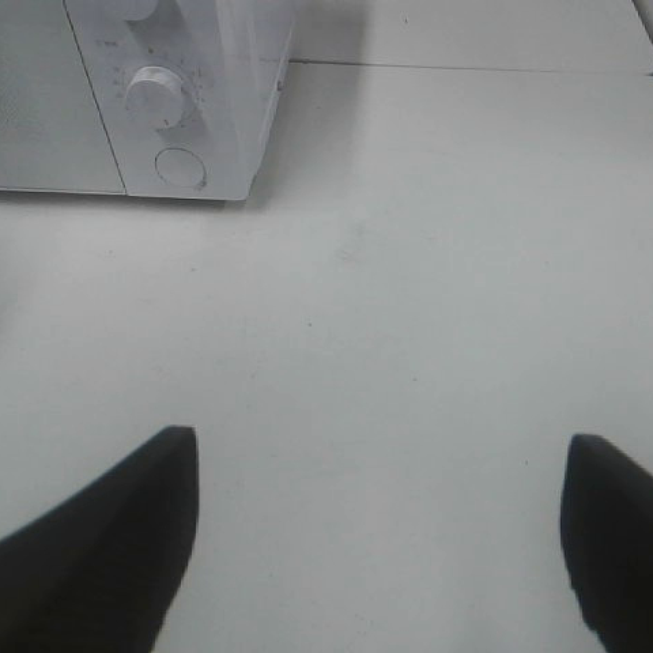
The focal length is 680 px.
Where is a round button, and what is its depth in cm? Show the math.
Pixel: (180, 169)
Edge pixels: (155, 168), (204, 168)
Size in the image = 204 - 155 = 49 px
Physical size: about 3.6 cm
Distance from the camera = focal length * physical size / size in the image = 680 * 3.6 / 49 = 50.0 cm
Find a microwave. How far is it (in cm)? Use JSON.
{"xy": [144, 98], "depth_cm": 44.2}
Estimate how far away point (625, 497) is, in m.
0.10
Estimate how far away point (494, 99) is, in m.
0.65
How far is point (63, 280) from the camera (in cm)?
47.9
